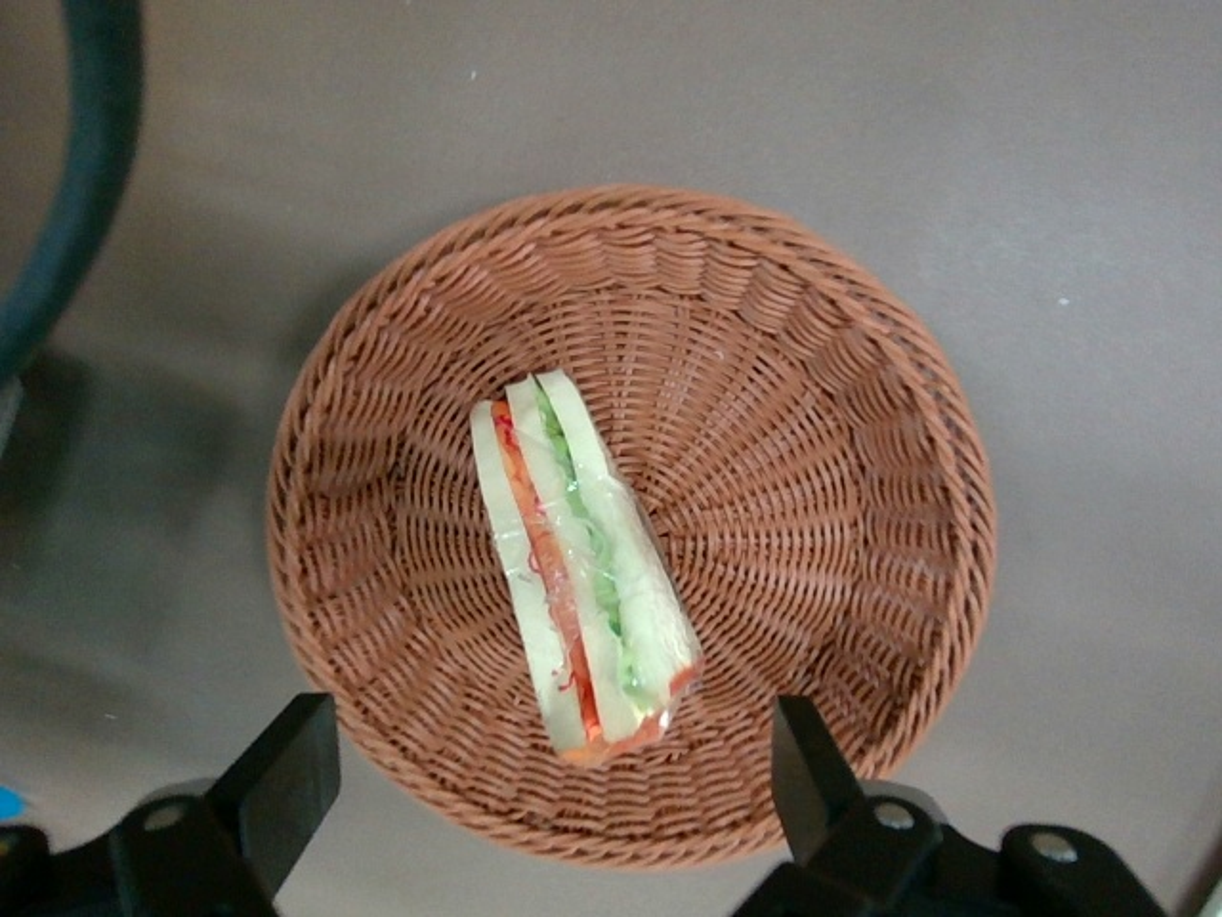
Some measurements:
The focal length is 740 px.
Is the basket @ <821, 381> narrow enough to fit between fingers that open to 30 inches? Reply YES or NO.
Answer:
YES
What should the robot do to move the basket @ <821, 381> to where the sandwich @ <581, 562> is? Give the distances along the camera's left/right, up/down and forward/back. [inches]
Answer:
left by 3.9 inches, then down by 2.8 inches, then back by 2.0 inches
